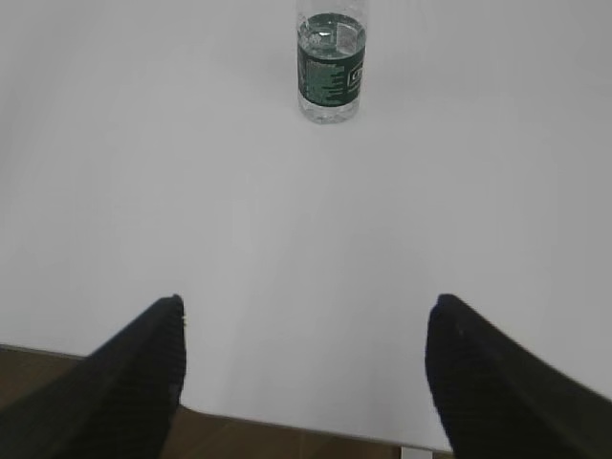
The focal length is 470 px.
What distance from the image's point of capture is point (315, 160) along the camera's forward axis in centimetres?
42.4

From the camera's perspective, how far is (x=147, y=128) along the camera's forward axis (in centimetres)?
44.4

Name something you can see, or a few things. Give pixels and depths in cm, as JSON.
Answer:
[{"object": "bottle", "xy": [332, 69], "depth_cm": 38.7}]

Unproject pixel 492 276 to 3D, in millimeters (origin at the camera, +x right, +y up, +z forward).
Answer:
(142, -50, 364)

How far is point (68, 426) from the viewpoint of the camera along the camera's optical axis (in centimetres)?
6.7

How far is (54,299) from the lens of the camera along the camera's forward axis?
1.178 feet

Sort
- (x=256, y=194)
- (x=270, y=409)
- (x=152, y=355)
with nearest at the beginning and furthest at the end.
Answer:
(x=152, y=355)
(x=270, y=409)
(x=256, y=194)

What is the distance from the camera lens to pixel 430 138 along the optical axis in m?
0.436

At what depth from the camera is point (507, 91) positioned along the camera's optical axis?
0.463m

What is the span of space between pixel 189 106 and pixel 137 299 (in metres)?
0.197

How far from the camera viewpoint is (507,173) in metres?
0.413

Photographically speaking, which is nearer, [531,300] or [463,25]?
[531,300]

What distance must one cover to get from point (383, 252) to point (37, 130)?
33.9cm

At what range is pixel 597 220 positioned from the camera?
1.271 feet

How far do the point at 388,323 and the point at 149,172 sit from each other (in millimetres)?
243

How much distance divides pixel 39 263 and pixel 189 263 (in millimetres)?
118

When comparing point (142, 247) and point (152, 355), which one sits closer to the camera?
point (152, 355)

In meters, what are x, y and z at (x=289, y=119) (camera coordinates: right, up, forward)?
(-0.018, 0.090, 0.449)
